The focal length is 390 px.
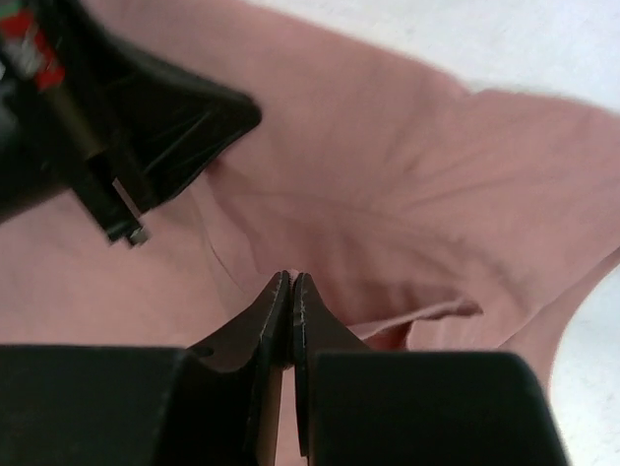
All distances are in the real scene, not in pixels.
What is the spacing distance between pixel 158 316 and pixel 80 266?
6.1 cm

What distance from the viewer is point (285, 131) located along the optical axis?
22.1 cm

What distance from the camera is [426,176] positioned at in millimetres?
220

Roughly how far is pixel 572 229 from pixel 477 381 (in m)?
0.23

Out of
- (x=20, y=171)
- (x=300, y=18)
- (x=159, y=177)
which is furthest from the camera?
(x=300, y=18)

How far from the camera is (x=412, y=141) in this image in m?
0.22

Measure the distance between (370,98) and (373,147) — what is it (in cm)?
2.7

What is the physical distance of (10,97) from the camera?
0.355 ft

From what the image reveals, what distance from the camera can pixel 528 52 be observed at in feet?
0.67

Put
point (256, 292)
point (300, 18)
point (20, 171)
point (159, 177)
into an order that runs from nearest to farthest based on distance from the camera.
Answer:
point (20, 171)
point (159, 177)
point (300, 18)
point (256, 292)

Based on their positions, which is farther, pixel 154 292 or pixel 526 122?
pixel 154 292

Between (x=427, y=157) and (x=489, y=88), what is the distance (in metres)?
0.05

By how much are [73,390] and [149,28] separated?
0.793ft

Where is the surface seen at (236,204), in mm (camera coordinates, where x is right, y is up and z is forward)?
(-44, 17, 231)

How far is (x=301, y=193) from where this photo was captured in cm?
22.7

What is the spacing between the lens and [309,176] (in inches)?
8.86

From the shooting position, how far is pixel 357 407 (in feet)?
0.10

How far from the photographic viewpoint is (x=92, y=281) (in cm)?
25.2

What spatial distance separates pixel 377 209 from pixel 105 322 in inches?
7.65

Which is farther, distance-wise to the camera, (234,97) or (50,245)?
(50,245)

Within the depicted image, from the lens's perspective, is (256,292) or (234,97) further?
(256,292)

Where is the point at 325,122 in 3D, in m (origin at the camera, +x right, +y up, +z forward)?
(0.009, 0.062, 0.220)

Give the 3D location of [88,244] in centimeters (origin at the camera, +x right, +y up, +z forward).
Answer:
(-14.4, -0.8, 24.8)
